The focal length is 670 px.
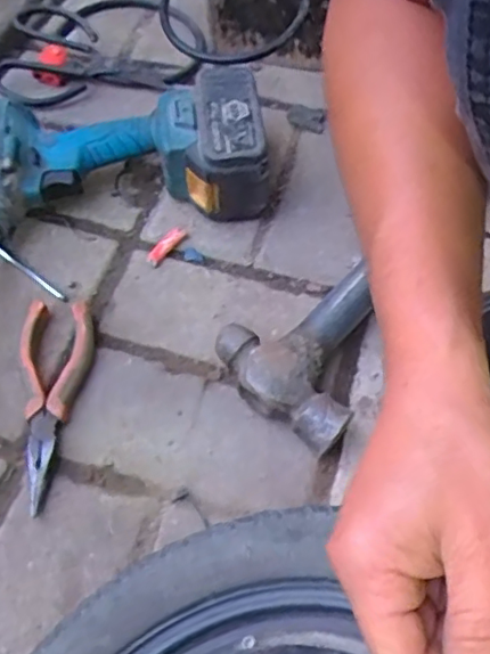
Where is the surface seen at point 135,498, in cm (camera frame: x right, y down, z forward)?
(-7.3, 11.4, 44.7)

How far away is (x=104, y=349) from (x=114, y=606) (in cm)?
20.9

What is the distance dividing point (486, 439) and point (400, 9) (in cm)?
20.8

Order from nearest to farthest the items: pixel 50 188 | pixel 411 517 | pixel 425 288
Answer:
pixel 411 517, pixel 425 288, pixel 50 188

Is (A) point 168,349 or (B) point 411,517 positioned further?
(A) point 168,349

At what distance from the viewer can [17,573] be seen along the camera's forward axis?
1.373 feet

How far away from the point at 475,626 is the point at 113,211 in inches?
17.64

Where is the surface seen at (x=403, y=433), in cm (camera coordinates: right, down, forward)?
(5.9, 4.0, 24.8)

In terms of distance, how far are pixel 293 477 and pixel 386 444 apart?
215 millimetres

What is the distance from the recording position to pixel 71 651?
1.105 ft

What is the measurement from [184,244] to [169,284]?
0.038 meters

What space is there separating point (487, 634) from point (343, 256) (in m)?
0.374

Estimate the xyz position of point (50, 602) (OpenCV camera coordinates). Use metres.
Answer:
(-0.118, 0.167, 0.409)

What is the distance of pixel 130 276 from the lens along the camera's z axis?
1.776ft

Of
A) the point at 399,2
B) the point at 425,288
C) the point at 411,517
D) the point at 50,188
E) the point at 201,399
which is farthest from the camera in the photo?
the point at 50,188

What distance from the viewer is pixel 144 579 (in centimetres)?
35.4

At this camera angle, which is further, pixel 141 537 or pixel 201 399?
pixel 201 399

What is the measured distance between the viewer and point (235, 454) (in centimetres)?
46.7

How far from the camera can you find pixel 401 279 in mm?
279

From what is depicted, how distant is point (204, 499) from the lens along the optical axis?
0.449 metres

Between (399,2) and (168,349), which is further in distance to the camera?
(168,349)

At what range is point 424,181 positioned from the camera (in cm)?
29.8

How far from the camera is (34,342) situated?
501 millimetres
